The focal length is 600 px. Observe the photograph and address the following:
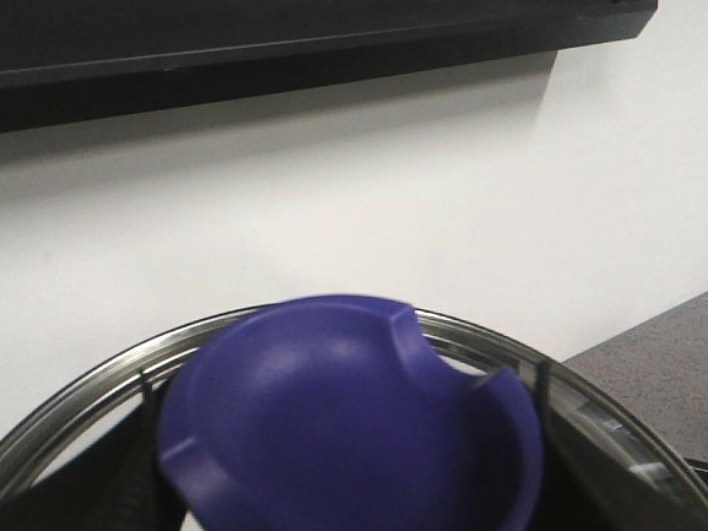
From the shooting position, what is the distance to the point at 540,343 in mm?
559

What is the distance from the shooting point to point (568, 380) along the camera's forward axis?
0.581 ft

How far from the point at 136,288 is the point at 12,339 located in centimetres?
6.5

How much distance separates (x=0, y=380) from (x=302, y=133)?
0.692 feet

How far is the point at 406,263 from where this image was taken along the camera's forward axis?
1.440 feet

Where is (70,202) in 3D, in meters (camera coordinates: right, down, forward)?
(-0.143, -0.032, 0.305)

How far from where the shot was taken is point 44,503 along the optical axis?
73mm

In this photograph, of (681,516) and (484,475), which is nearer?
(681,516)

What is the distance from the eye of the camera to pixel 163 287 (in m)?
0.348

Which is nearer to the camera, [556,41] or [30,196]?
[30,196]

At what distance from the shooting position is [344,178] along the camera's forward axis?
0.387m

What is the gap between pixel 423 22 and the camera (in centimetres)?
30.5

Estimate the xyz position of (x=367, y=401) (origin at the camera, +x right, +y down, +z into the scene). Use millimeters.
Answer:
(3, 25, 114)

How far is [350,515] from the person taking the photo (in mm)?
99

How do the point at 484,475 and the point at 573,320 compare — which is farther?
the point at 573,320

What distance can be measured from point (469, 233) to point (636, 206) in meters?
0.197

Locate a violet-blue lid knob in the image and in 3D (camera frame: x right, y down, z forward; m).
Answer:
(349,439), at (-0.001, 0.031, 0.109)

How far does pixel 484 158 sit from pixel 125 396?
1.257 feet
